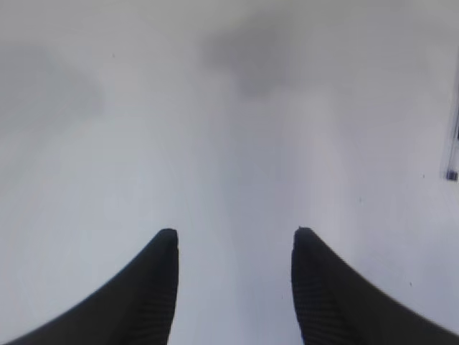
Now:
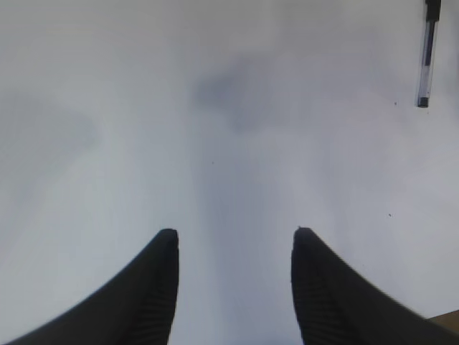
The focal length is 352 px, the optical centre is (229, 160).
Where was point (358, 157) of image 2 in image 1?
[382, 231]
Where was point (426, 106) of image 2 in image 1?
[454, 179]
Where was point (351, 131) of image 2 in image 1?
[377, 205]
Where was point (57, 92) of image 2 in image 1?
[83, 174]
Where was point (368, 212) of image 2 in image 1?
[389, 285]
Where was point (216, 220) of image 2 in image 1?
[237, 296]
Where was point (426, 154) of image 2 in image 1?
[451, 226]
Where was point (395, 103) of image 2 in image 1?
[423, 176]
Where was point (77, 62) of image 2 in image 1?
[103, 143]
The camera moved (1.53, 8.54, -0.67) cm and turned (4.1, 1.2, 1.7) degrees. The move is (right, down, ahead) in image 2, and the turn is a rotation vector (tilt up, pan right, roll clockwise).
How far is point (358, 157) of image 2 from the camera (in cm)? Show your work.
Match in image 1: (382, 231)
Lens distortion: small
Corrected for the turn = (382, 231) rotated by (-4.1, -1.2, -1.7) degrees = (378, 252)
Shift in y = 252 − 157 = 95 px
Pixels from centre = 252 − 160 = 92 px
Depth = (focal length × move down − pixels from centre × move ahead) ÷ shift = (352 × 8.54 − 92 × (-0.67)) ÷ 95 = (3006.08 − (-61.64)) ÷ 95 = 3067.72 ÷ 95 = 32.3 cm
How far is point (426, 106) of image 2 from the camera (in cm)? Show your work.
Match in image 1: (454, 179)
Lens distortion: small
Corrected for the turn = (454, 179) rotated by (-4.1, -1.2, -1.7) degrees = (446, 197)
Shift in y = 197 − 106 = 91 px
Pixels from centre = 197 − 160 = 37 px
Depth = (focal length × move down − pixels from centre × move ahead) ÷ shift = (352 × 8.54 − 37 × (-0.67)) ÷ 91 = (3006.08 − (-24.79)) ÷ 91 = 3030.87 ÷ 91 = 33.3 cm
